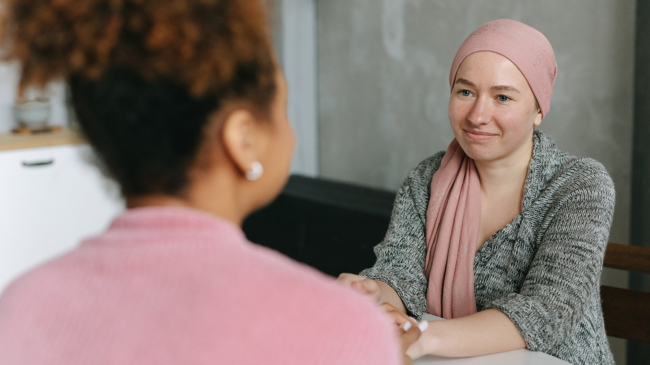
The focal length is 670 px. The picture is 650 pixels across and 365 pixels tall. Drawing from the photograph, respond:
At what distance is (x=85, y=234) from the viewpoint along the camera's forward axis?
3186mm

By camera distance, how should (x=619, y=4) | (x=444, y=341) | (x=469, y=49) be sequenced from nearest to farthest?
(x=444, y=341), (x=469, y=49), (x=619, y=4)

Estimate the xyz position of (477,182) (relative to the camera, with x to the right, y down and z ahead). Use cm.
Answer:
(36, 0, 161)

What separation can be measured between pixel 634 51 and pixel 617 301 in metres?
0.97

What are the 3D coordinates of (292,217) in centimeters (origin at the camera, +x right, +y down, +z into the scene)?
(-16, 17, 324)

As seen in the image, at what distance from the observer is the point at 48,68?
1.83ft

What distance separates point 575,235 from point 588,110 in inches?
45.2

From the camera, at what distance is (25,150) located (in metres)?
2.94

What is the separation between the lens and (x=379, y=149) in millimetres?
3306

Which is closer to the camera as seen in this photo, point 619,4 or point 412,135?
point 619,4

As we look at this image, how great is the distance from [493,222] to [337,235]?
146 cm

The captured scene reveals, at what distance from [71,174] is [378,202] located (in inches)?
54.9

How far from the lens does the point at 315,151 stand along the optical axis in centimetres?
375

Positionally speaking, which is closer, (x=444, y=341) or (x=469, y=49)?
(x=444, y=341)

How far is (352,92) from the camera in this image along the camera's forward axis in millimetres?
3423

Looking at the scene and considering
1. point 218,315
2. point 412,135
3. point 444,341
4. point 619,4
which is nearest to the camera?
point 218,315

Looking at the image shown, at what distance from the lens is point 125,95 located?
0.53m

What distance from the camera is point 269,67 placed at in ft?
1.92

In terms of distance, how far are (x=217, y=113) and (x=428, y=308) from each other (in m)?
1.16

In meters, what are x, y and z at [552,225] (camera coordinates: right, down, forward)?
(0.47, 0.09, 1.40)

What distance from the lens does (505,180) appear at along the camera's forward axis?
5.20 feet

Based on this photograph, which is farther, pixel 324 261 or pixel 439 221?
pixel 324 261

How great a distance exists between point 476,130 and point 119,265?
3.75ft
